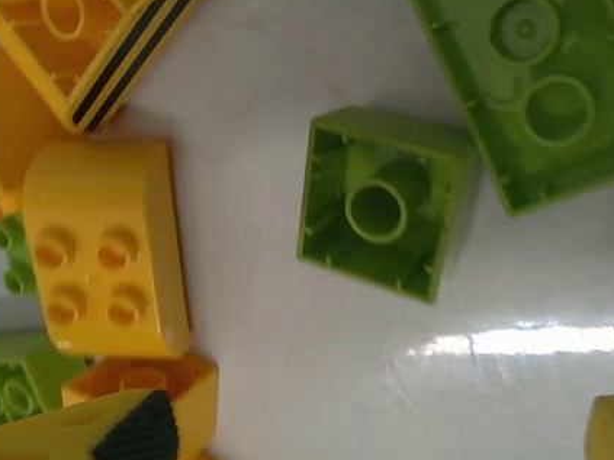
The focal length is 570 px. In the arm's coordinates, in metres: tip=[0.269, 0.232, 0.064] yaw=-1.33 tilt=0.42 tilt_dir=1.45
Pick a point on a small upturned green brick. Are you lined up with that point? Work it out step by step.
Small upturned green brick: pixel (388, 202)
Where the gripper would land: (458, 295)
Offset right in the image ≈ -0.012 m
Offset up in the image ≈ 0.027 m
Image right, in the arm's axes = (cos(yaw), sin(yaw)) = (cos(-1.33), sin(-1.33)) = (0.238, -0.971)
Image up, in the arm's axes = (-sin(yaw), cos(yaw)) = (0.971, 0.238)
Move = offset right × image right + offset up × image up = -0.012 × (0.238, -0.971) + 0.027 × (0.971, 0.238) = (0.023, 0.018) m
Target = tip + move = (0.269, 0.232) + (0.023, 0.018) = (0.292, 0.250) m
Length of the move = √(0.023² + 0.018²) = 0.029 m
Lined up (within 0.02 m)? 0.029 ≥ 0.02, so no
